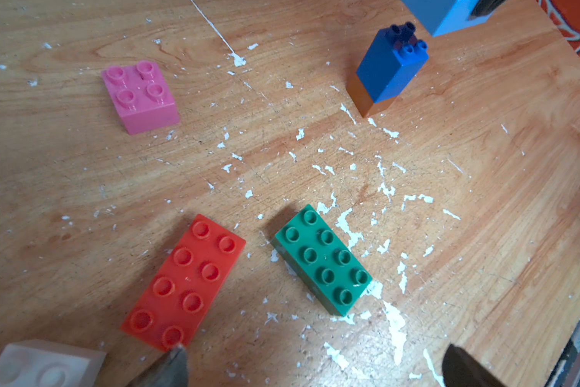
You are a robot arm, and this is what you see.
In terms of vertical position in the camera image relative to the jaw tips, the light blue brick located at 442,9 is further up.
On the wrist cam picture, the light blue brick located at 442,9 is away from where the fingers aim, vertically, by 11.7 centimetres up.
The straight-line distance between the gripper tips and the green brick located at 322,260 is 7.2 centimetres.
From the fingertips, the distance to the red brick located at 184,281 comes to 8.2 centimetres.
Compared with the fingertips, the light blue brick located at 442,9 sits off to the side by 6.9 centimetres right.
